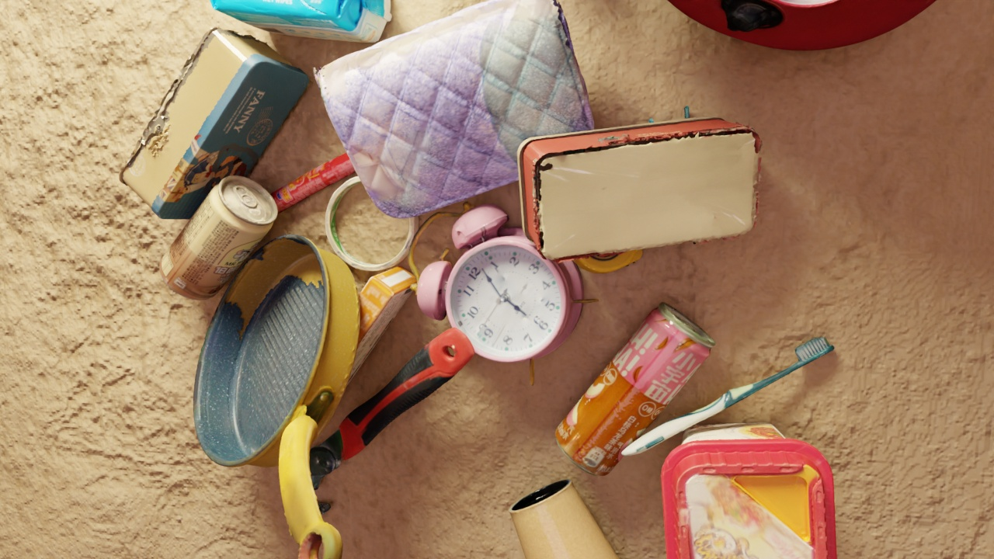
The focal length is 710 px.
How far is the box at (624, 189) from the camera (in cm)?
52.7
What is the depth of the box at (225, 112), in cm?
62.1
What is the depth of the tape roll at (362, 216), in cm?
64.2
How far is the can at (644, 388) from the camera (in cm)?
58.8
